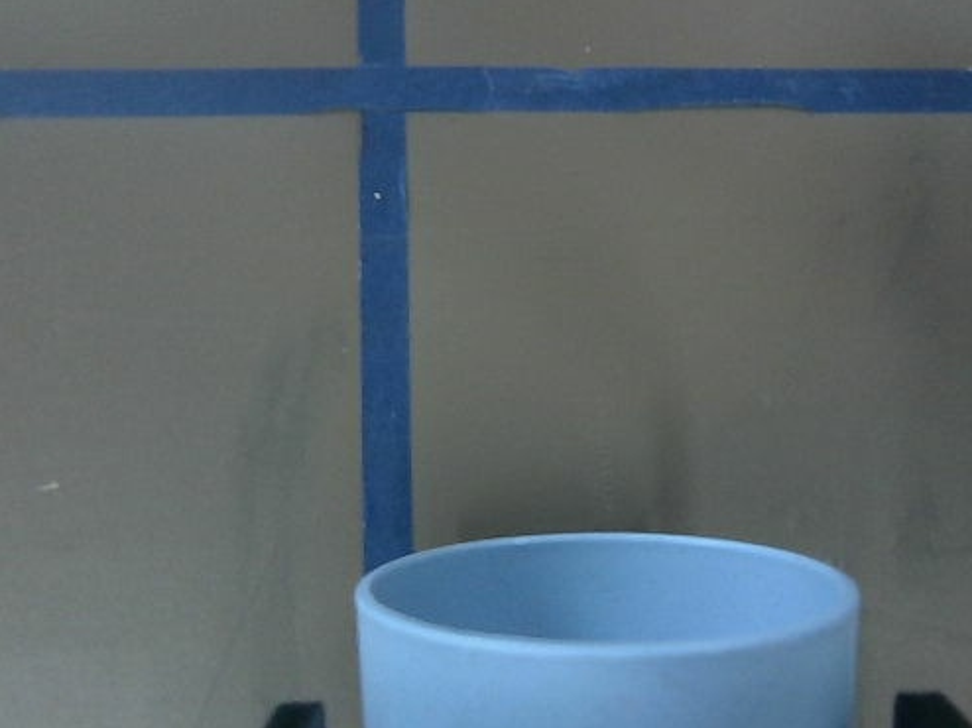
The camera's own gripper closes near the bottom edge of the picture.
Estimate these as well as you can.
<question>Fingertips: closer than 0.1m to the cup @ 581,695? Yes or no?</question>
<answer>yes</answer>
